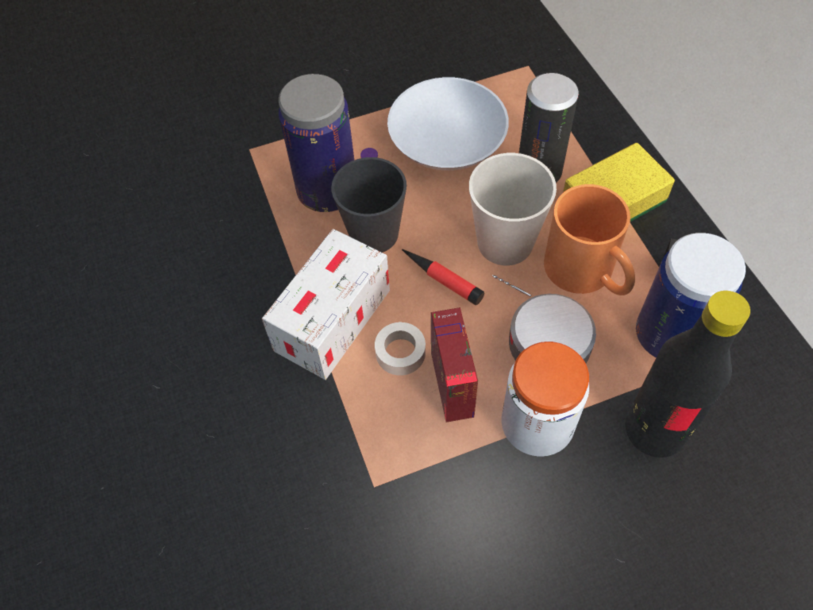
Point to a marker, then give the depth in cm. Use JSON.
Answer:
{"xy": [448, 279], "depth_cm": 87.9}

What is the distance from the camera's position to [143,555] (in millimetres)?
756

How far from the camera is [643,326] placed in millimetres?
826

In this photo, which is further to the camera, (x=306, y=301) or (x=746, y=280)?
(x=746, y=280)

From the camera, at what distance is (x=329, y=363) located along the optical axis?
827 mm

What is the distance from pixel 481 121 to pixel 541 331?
30.9 centimetres

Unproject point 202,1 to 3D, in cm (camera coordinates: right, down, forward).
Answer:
(-28.2, -42.1, 114.4)

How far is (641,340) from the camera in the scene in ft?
2.759

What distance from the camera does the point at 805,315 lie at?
1.623 meters

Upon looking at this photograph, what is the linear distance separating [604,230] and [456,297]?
175mm

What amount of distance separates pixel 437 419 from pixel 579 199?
27.3cm

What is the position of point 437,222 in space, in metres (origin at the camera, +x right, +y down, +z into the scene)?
(0.035, -0.093, 0.938)

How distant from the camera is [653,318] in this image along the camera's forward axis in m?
0.796

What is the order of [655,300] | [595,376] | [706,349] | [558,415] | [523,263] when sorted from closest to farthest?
1. [706,349]
2. [558,415]
3. [655,300]
4. [595,376]
5. [523,263]

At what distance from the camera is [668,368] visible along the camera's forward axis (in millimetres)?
675

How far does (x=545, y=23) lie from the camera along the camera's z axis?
43.34 inches

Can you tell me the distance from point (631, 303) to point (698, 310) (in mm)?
136

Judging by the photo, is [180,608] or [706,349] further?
[180,608]
